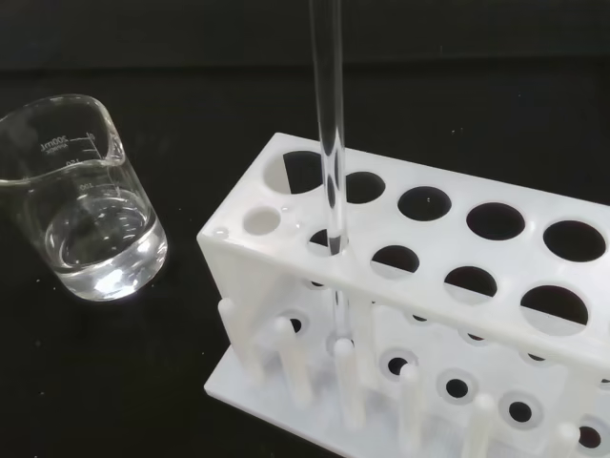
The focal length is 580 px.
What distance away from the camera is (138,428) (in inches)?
11.21

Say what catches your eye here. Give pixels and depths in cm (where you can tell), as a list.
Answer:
- white test tube rack (242, 277): 26.0 cm
- glass beaker (81, 201)
- clear glass rod (328, 123)

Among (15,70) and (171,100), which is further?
(15,70)

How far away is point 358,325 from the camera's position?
0.24 metres

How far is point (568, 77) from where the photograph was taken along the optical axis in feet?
1.36

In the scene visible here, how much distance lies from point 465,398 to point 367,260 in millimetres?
92

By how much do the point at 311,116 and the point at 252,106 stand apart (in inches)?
1.95

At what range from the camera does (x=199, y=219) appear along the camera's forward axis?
372 millimetres

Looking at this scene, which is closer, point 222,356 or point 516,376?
point 516,376

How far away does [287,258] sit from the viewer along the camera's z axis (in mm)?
229

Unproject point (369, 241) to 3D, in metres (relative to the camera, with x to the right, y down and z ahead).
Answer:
(0.024, 0.005, 0.228)

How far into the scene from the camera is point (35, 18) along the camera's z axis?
58.9cm

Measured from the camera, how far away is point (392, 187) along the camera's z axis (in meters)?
0.25

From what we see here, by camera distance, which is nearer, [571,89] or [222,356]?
[222,356]

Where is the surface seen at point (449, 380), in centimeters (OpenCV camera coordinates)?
(6.6, 7.0, 27.3)

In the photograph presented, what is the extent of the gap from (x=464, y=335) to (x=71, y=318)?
0.22 meters

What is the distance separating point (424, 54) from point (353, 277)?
0.29 m

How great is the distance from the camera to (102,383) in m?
0.30
